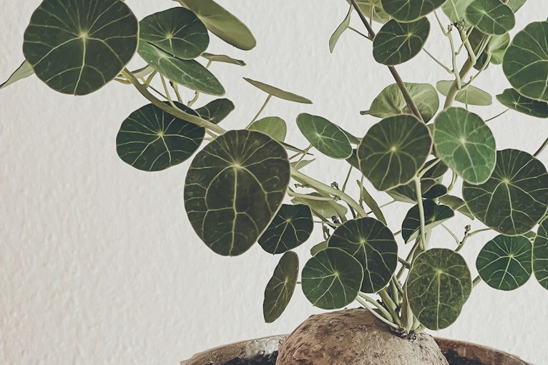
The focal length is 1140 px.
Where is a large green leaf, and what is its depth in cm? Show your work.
Position in the image: (236, 190)
Endpoints: (211, 248), (259, 131)
Size in pixels = √((259 - 211)² + (248 - 131)²) = 126 px
Real size ≈ 4.9 cm
Distance from the camera = focal length × real size / size in pixels = 1140 × 4.9 / 126 = 44.3 cm
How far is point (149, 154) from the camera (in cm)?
50.4
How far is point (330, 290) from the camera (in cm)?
49.7
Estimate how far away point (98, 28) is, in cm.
43.2
